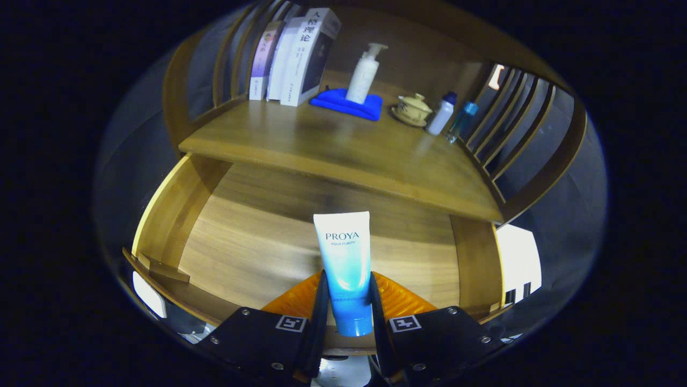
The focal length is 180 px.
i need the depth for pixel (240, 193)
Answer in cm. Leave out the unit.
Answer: 25.8
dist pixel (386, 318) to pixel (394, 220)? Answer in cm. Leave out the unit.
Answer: 24.6
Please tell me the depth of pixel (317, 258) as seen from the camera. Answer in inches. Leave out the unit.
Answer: 9.0
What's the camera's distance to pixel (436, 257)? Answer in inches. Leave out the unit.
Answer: 10.7
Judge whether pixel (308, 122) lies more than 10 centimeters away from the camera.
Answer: yes
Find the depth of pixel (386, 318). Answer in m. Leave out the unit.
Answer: 0.071
